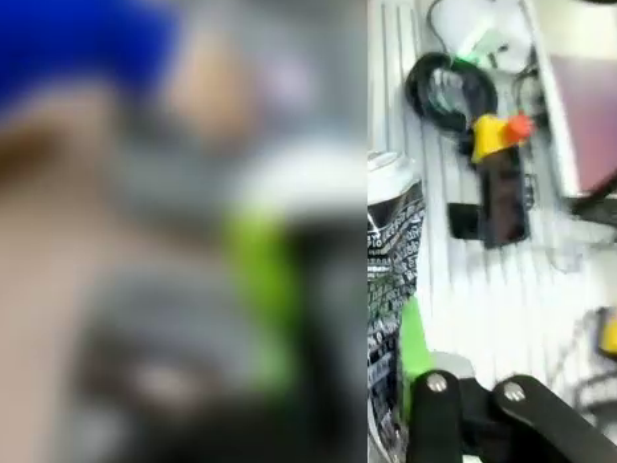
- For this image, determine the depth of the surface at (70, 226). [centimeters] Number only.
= 43.7
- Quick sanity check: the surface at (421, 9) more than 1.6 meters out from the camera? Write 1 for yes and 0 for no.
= 0
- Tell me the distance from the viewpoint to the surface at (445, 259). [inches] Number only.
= 26.0
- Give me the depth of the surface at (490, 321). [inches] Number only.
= 24.8
